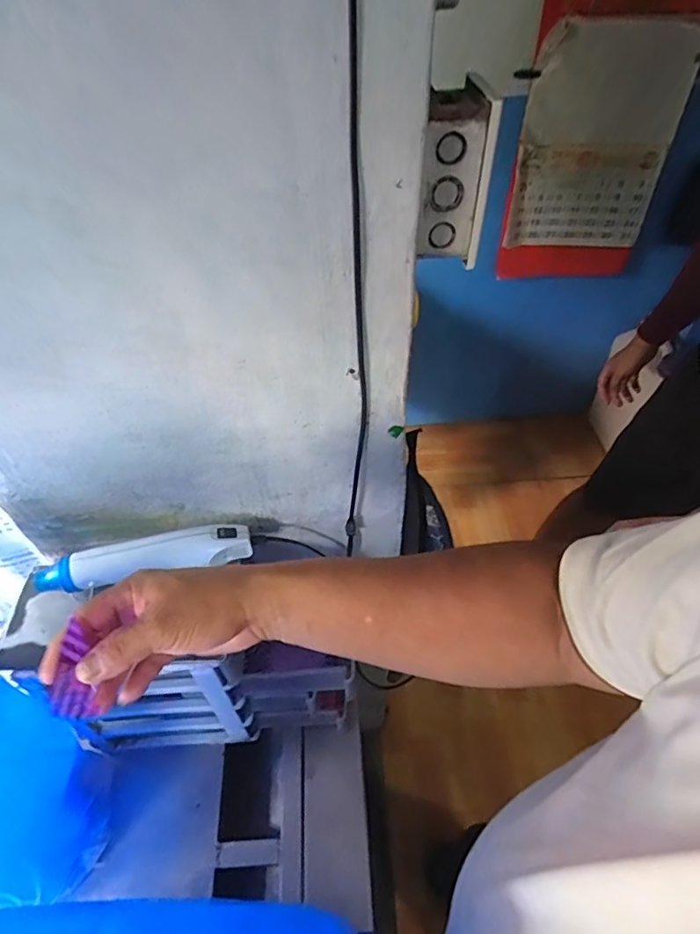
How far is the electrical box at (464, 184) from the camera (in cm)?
41.1
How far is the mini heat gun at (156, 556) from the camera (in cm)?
58.2
